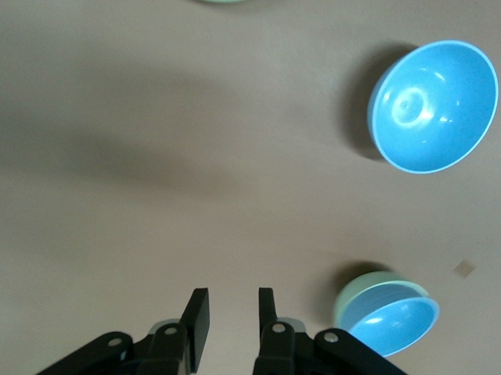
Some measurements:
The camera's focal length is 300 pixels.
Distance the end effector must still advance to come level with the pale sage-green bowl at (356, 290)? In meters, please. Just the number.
0.230
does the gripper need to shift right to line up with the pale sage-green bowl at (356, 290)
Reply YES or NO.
YES
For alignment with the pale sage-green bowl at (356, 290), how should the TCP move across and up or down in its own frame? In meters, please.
right 0.147 / down 0.090
